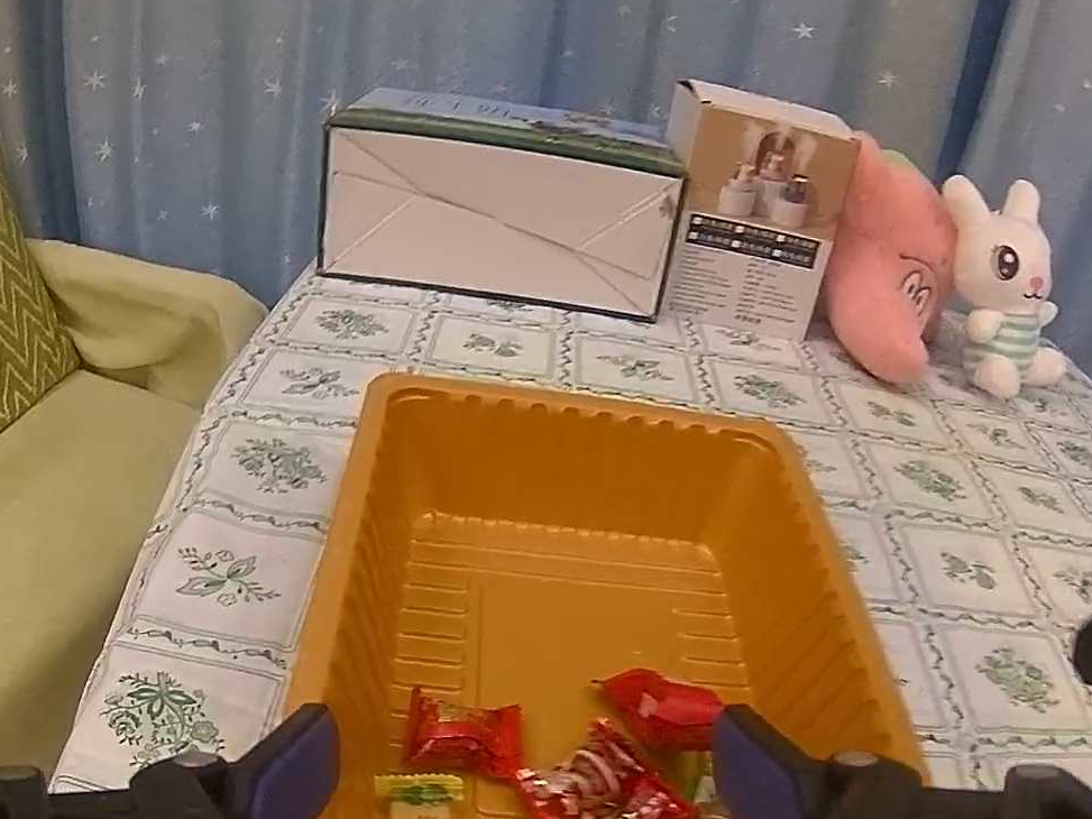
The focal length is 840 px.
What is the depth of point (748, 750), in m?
0.123
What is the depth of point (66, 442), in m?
0.960
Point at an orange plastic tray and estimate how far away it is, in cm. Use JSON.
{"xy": [516, 543], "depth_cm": 42.1}
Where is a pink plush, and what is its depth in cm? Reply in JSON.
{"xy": [890, 259], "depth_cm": 64.2}
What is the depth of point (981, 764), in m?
0.344
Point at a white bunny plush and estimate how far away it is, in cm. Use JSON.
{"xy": [1002, 249], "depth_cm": 60.2}
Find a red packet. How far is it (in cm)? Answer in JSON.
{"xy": [666, 716], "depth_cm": 30.3}
